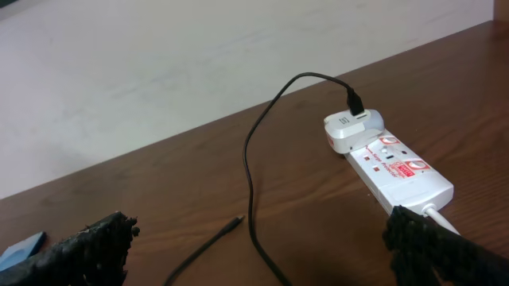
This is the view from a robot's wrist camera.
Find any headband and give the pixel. No headband in view
